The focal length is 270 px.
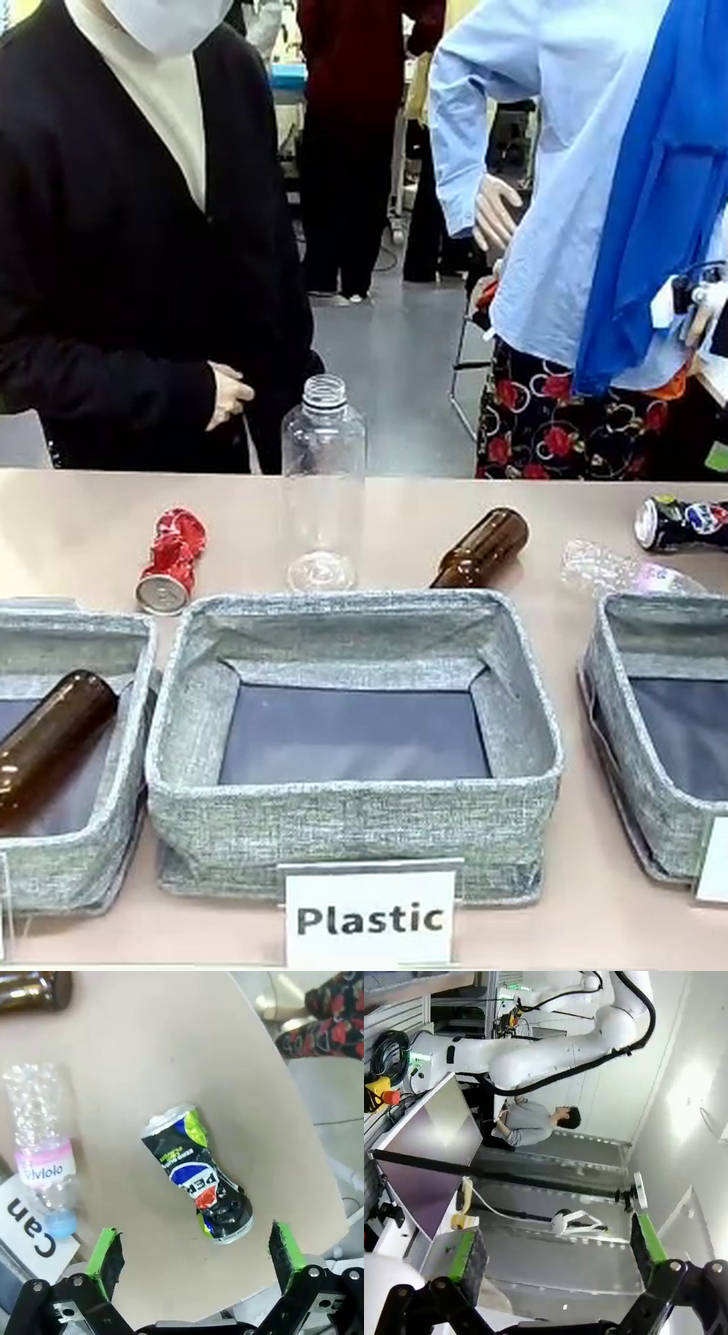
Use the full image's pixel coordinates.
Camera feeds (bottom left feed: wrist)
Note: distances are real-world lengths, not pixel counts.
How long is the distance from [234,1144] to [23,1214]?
228 millimetres

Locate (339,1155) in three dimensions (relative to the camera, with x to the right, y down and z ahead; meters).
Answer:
(0.790, 0.006, 1.232)

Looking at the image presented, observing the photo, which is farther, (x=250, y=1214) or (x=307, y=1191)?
(x=307, y=1191)

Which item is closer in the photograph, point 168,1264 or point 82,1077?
point 82,1077

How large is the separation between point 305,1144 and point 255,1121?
0.217 ft

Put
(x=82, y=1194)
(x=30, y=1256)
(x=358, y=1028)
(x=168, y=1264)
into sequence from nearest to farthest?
(x=30, y=1256)
(x=82, y=1194)
(x=168, y=1264)
(x=358, y=1028)

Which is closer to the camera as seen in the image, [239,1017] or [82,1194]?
[239,1017]

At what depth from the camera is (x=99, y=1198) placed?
11.09 inches

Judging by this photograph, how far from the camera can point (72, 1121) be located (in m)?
0.258

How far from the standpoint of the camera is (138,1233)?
0.295 metres

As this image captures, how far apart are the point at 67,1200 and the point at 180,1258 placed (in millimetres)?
145

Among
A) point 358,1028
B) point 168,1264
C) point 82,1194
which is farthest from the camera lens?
point 358,1028

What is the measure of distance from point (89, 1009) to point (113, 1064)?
63 millimetres

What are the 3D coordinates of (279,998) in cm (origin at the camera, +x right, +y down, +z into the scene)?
(41.4, -66.5, 100.5)

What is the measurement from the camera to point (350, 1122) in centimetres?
118.8

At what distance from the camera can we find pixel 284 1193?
0.293 m

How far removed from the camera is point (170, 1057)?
0.817 feet

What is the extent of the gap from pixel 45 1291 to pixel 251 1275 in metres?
0.296

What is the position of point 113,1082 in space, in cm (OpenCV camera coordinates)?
(-6.5, -6.7, 25.2)

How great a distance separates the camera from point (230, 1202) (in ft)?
0.784

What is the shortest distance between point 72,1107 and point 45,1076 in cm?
4.2

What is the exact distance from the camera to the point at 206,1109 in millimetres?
264

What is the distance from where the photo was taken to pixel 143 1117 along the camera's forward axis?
0.263 m
